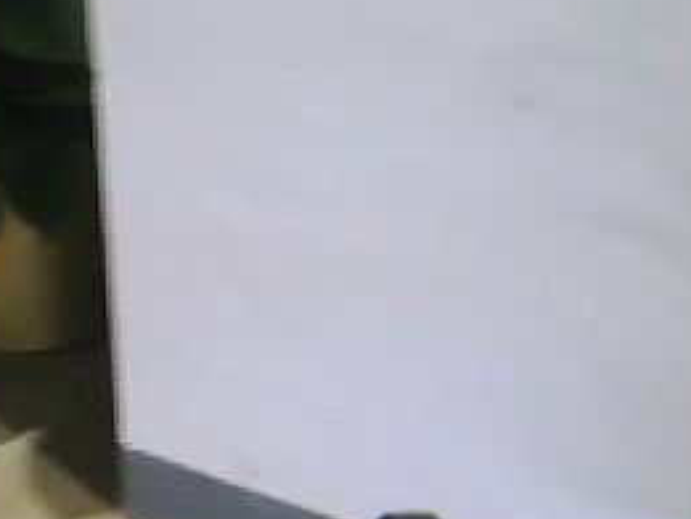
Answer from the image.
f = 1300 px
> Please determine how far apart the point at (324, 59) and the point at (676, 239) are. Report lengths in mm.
345 millimeters
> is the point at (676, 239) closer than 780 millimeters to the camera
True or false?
false
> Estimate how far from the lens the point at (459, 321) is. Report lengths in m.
1.231 meters
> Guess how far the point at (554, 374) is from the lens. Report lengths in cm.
121.1 centimeters
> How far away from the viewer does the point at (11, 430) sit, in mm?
1710 millimeters
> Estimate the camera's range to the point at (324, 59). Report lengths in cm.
117.0 centimeters
